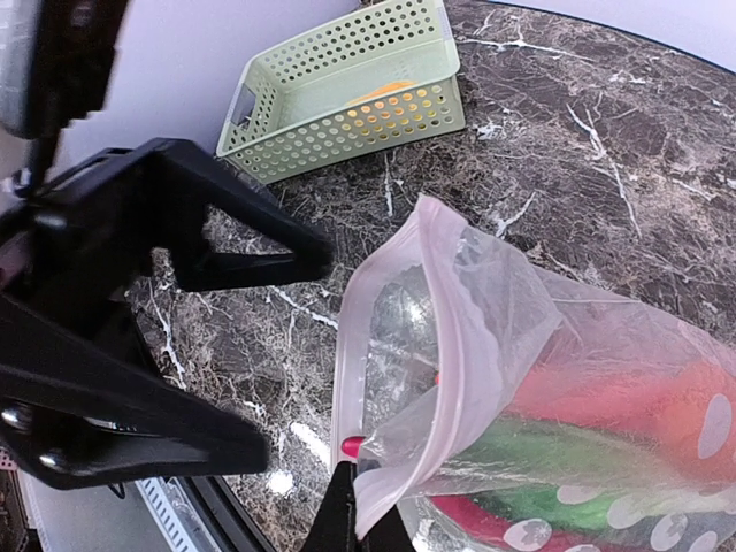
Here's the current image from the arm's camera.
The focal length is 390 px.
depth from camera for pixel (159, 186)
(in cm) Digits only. 12.8
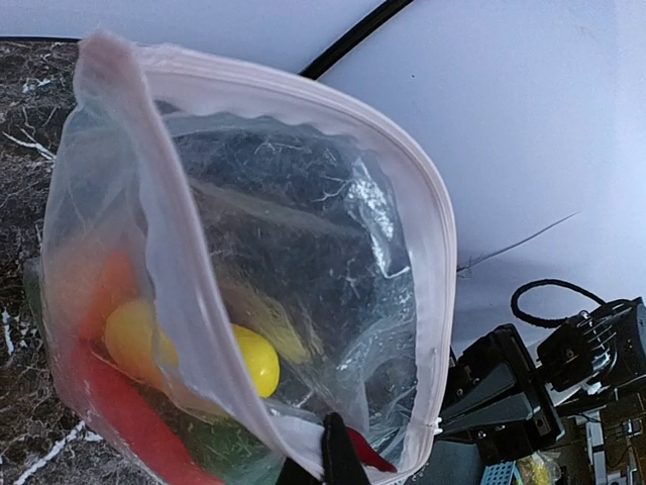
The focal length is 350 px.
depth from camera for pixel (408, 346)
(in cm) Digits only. 11.4
